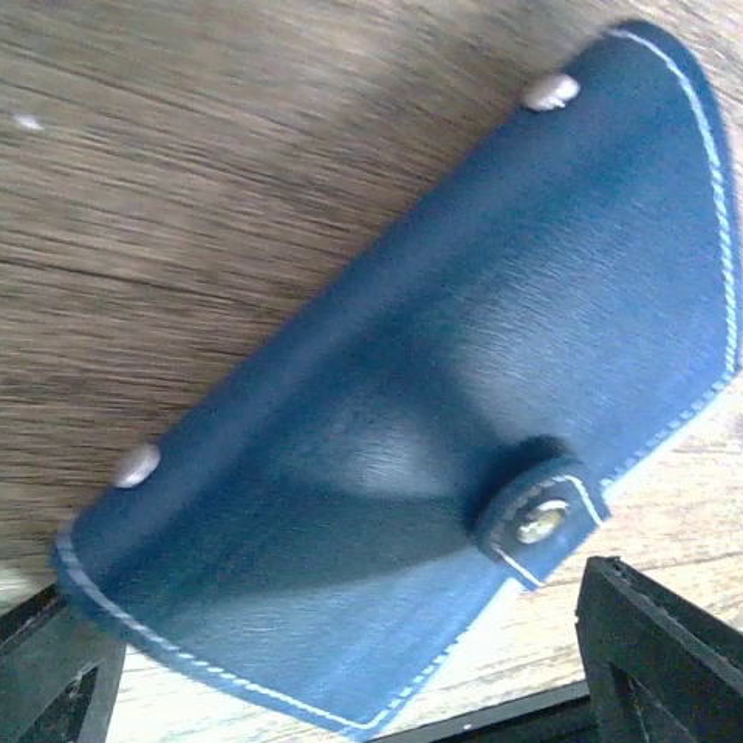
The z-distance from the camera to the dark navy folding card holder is 85 mm.
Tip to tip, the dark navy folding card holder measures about 106 mm.
